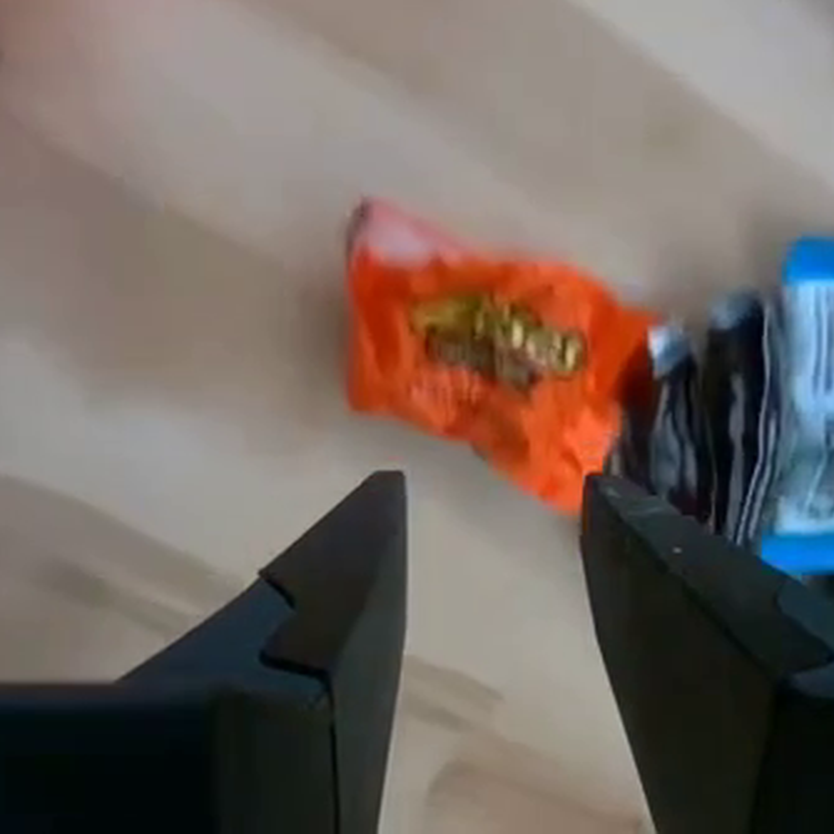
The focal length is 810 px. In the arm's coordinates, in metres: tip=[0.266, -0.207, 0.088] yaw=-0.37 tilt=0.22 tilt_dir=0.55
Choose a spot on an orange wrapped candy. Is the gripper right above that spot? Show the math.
Orange wrapped candy: at (481, 364)
Where the gripper would land: (438, 398)
Gap right in the picture ≈ 0.010 m
Gap up in the picture ≈ 0.007 m
Picture right, in the arm's axes = (cos(yaw), sin(yaw)) = (cos(-0.37), sin(-0.37)) = (0.932, -0.362)
Picture up, in the arm's axes = (-sin(yaw), cos(yaw)) = (0.362, 0.932)
Move = gap right · picture right + gap up · picture up = 0.010 · (0.932, -0.362) + 0.007 · (0.362, 0.932) = (0.012, 0.003) m
New position = tip + move = (0.266, -0.207) + (0.012, 0.003) = (0.278, -0.204) m
Distance to move = √(0.012² + 0.003²) = 0.012 m
Lined up (within 0.02 m)? 0.012 < 0.02, so yes
